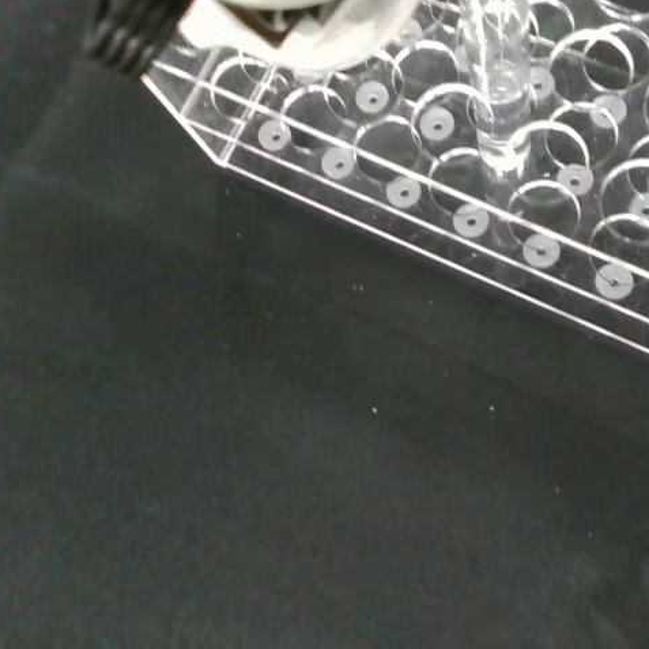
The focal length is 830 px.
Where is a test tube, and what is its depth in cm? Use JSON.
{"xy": [495, 22], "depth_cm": 19.2}
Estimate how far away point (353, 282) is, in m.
0.264
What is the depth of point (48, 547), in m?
0.254
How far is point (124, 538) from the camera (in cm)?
25.2
